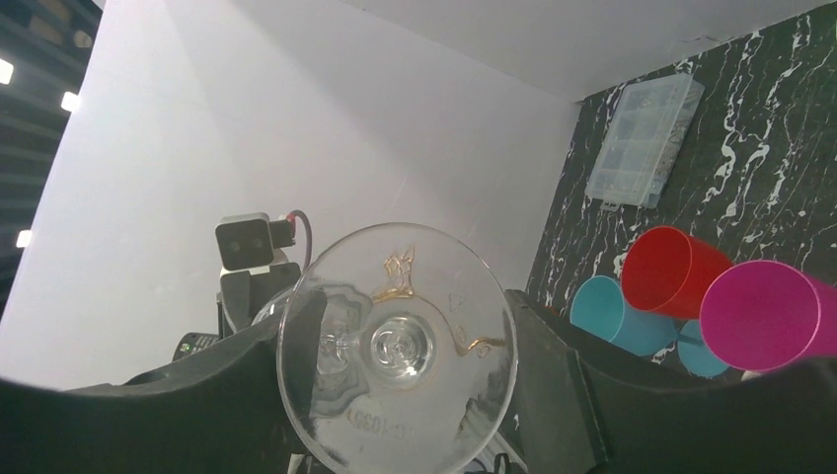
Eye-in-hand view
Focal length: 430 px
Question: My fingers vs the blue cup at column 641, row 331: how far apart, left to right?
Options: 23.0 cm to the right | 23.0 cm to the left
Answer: 23.0 cm to the right

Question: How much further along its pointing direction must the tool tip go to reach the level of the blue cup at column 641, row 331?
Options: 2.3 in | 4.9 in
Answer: 4.9 in

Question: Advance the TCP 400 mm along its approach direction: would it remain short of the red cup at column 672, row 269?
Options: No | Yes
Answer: No

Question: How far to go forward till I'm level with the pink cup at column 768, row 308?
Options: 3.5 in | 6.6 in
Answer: 3.5 in

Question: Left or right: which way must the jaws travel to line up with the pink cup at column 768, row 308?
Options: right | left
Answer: right

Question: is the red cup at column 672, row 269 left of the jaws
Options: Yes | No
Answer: No

